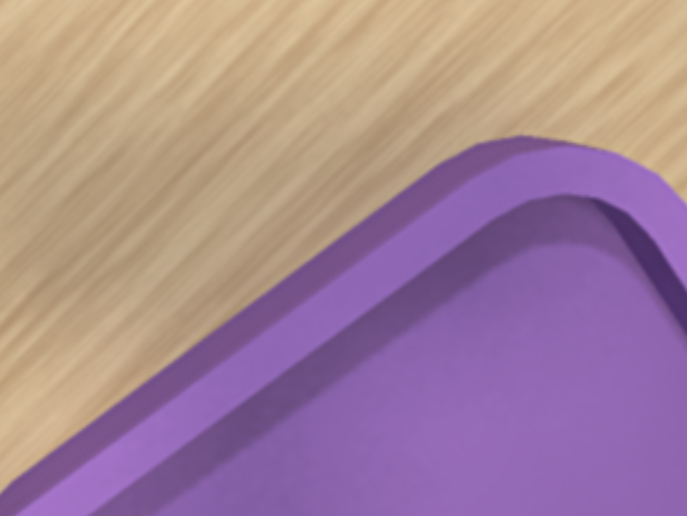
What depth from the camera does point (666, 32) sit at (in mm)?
102

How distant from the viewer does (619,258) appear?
0.340 feet

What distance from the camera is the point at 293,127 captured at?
3.85 inches

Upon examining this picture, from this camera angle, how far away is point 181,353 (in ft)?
0.33

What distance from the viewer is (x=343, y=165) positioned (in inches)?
3.92

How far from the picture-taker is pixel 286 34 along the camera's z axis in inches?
3.76

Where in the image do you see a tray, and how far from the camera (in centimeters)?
(467, 514), 10.8 centimeters

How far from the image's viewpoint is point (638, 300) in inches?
4.14
